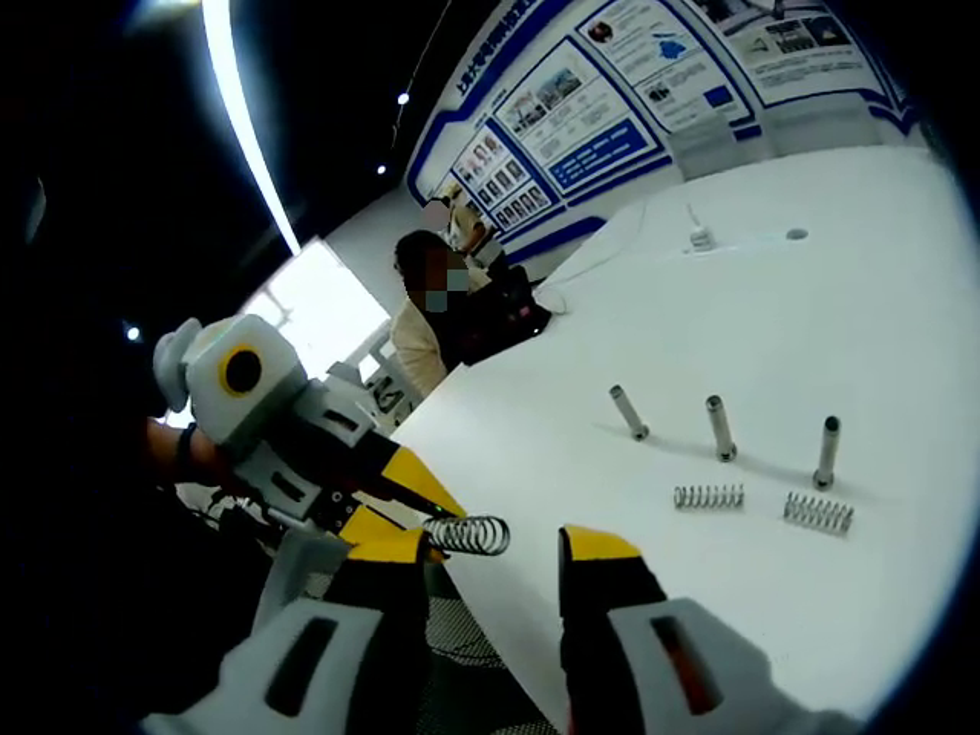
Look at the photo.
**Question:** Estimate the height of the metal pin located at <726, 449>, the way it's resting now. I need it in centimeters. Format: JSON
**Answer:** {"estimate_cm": 5.7}

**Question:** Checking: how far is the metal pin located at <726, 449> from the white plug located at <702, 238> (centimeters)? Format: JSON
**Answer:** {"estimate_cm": 38.1}

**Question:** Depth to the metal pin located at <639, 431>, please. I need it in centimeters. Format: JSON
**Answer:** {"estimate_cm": 25.9}

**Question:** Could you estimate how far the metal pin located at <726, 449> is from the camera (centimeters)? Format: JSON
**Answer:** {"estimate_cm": 18.2}

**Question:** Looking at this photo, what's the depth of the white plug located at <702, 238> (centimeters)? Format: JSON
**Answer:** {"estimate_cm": 39.5}

